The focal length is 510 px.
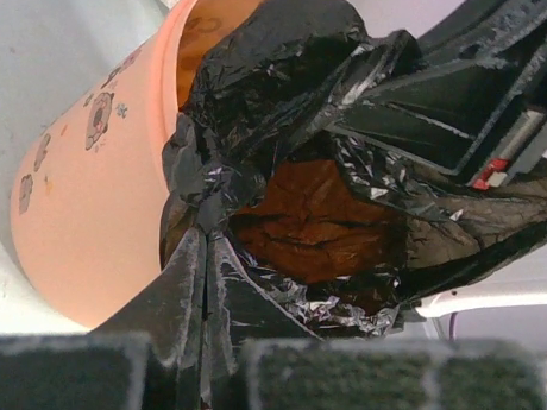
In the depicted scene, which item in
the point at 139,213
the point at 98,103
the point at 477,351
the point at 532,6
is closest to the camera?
the point at 477,351

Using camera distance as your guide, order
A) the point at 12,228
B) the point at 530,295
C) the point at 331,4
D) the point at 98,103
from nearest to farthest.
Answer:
the point at 331,4 → the point at 98,103 → the point at 12,228 → the point at 530,295

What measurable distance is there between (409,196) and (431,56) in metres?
0.082

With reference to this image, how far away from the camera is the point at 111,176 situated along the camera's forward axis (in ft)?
0.934

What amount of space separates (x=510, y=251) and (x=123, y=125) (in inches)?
9.40

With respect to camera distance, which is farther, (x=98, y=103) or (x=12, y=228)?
(x=12, y=228)

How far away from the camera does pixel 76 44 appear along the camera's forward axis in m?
0.500

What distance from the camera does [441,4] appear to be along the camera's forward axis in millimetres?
794

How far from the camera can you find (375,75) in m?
0.246

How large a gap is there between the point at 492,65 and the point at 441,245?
13.4 centimetres

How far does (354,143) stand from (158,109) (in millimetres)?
104

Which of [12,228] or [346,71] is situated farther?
[12,228]

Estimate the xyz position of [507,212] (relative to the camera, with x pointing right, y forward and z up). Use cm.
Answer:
(13.1, 30.6, -0.4)

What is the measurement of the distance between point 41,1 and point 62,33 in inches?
1.47

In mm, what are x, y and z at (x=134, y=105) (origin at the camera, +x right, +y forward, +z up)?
(-76, 270, 54)

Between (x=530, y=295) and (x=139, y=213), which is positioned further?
(x=530, y=295)

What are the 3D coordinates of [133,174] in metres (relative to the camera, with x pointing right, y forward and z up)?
(-0.076, 0.270, 0.017)

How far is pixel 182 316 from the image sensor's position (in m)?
0.084

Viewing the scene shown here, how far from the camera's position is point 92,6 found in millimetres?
528

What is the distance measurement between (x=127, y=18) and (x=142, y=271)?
1.251 feet

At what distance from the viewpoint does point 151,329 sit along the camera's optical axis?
0.256ft

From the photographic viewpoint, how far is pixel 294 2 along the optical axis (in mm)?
250

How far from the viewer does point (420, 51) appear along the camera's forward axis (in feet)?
0.824
